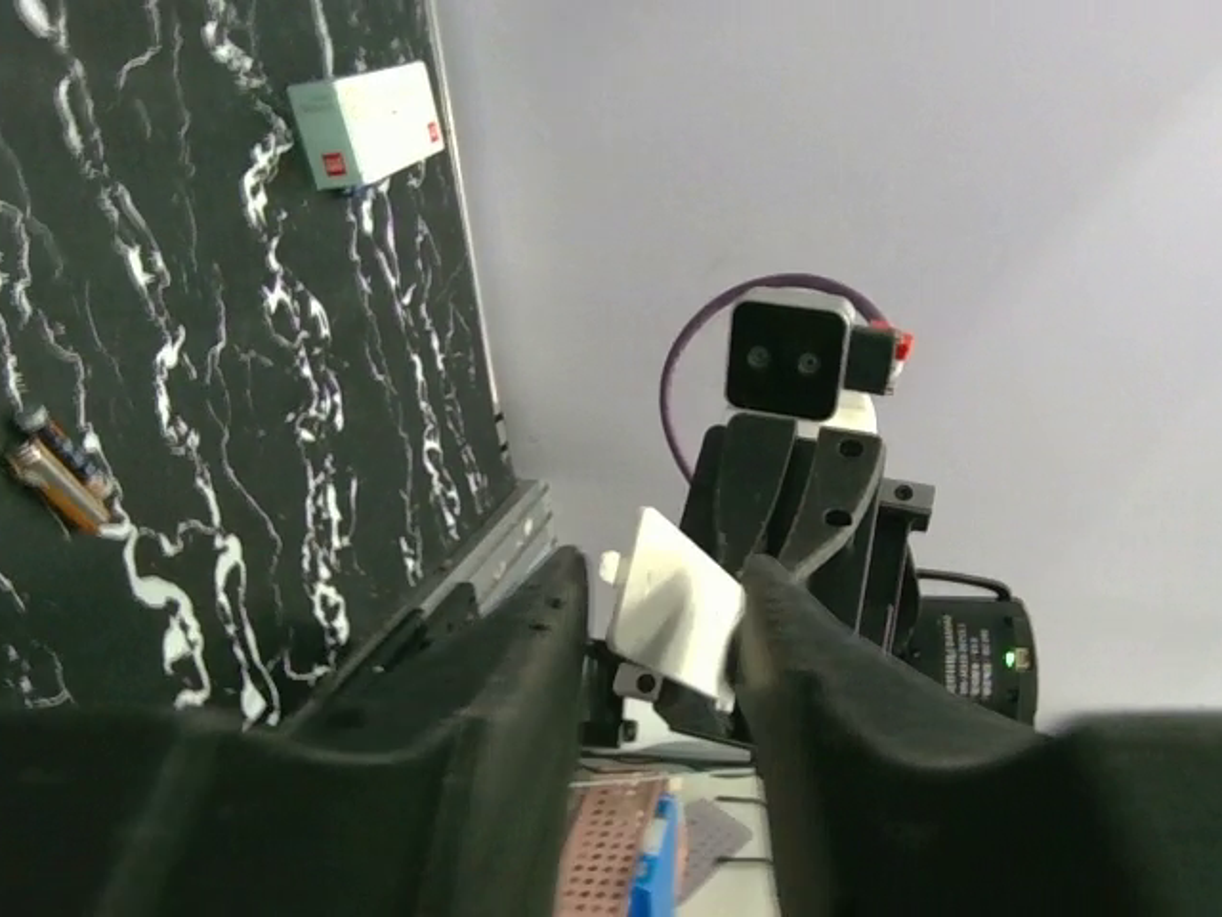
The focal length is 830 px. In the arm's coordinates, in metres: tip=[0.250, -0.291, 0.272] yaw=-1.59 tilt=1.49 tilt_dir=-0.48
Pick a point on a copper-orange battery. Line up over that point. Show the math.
Copper-orange battery: at (39, 469)
Where the gripper would land: (661, 564)
Error right in the picture ≈ 0.095 m, ignoring height (the point only appears left of the landing spot because of the viewpoint)
Error up in the picture ≈ 0.050 m
Picture right, in the arm's axes = (cos(yaw), sin(yaw)) = (cos(-1.59), sin(-1.59)) = (-0.019, -1.000)
Picture up, in the arm's axes = (-sin(yaw), cos(yaw)) = (1.000, -0.019)
Move = error right * picture right + error up * picture up = 0.095 * (-0.019, -1.000) + 0.050 * (1.000, -0.019) = (0.048, -0.096) m
Goal = tip + move = (0.250, -0.291) + (0.048, -0.096) = (0.298, -0.387) m
Distance to move = sqrt(0.048^2 + (-0.096)^2) = 0.107 m
Lined up before the move (within 0.02 m)? 0.107 >= 0.02, so no
